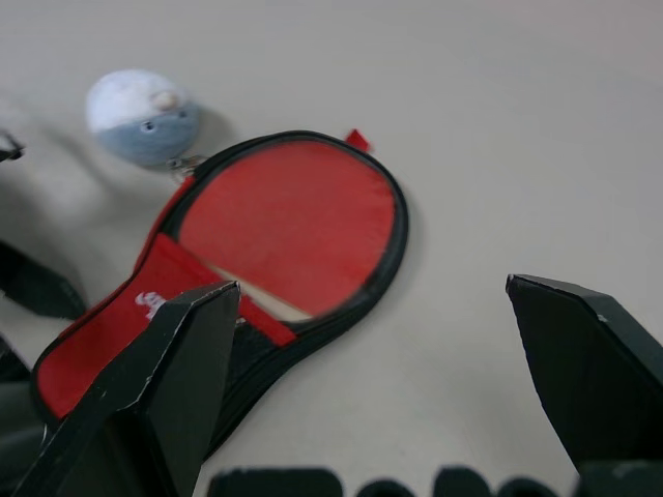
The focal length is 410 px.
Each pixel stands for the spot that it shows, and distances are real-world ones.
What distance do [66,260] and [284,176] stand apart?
17.4cm

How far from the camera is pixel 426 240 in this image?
1.012ft

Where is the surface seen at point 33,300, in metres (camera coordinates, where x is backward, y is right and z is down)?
(-0.276, -0.201, 0.036)

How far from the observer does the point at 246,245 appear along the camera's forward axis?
294 millimetres

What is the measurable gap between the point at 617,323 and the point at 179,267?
10.19 inches

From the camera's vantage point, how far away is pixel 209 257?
0.288 m

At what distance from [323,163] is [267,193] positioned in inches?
2.09

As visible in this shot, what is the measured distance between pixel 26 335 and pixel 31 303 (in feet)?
0.071

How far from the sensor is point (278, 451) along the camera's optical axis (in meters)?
0.237

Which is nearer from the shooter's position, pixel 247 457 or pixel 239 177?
pixel 247 457

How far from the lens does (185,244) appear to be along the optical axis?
29.2 centimetres

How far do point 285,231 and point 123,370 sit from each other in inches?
9.43

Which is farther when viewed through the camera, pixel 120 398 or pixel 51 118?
pixel 51 118

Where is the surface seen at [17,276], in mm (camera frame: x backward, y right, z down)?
(-278, -213, 20)

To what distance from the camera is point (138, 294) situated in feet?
0.887

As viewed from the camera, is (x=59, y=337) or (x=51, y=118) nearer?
(x=59, y=337)

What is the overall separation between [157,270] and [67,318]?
0.068 metres

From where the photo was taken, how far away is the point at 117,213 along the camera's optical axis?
31.9 centimetres

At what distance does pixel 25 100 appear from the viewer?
0.384 meters

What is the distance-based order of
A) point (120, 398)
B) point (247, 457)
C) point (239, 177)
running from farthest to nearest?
point (239, 177)
point (247, 457)
point (120, 398)

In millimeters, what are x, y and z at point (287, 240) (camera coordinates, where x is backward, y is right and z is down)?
(-296, -28, -6)

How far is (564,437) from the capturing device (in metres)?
0.078

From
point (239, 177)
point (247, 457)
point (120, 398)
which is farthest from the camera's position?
point (239, 177)
